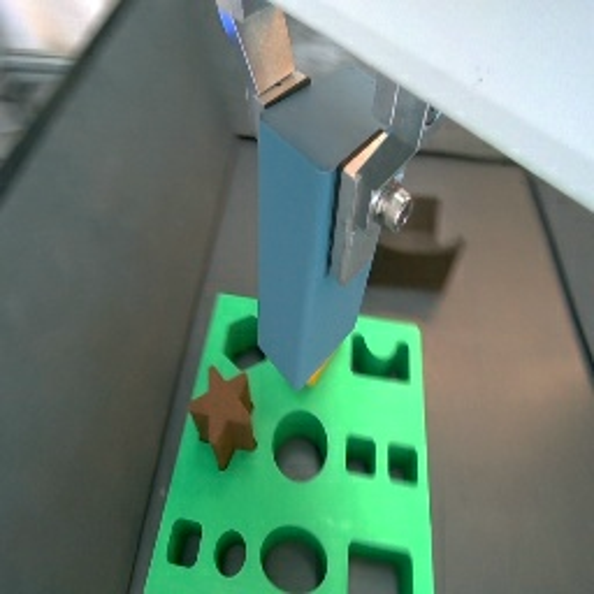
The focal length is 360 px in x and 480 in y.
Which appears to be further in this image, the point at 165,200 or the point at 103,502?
the point at 165,200

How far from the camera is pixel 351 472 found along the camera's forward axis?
37.2 cm

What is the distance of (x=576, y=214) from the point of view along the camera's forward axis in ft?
1.686

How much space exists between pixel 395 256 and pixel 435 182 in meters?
0.203

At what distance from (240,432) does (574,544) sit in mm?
331

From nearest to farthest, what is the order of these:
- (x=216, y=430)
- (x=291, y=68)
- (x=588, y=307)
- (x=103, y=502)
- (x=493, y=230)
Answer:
(x=291, y=68) → (x=216, y=430) → (x=103, y=502) → (x=588, y=307) → (x=493, y=230)

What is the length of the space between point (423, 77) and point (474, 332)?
443 mm

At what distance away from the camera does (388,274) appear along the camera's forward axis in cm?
47.5

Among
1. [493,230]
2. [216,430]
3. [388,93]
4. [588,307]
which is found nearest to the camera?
[388,93]

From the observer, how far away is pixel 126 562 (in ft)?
1.086

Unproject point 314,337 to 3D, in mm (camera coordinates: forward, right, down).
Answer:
(168, 11, 13)

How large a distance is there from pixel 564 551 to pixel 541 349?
176mm

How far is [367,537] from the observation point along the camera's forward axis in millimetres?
306

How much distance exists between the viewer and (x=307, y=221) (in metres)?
0.126

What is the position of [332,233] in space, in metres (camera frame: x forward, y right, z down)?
(0.131, 0.015, -0.018)

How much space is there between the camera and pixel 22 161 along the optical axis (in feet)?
1.150

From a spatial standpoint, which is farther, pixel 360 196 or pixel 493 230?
pixel 493 230

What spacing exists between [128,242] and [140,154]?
0.325ft

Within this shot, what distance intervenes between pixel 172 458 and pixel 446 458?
11.49 inches

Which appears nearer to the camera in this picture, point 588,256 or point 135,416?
point 135,416

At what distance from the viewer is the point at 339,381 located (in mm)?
372

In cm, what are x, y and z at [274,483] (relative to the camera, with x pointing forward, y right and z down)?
(32.6, -1.3, 12.4)

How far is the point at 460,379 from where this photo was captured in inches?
16.85
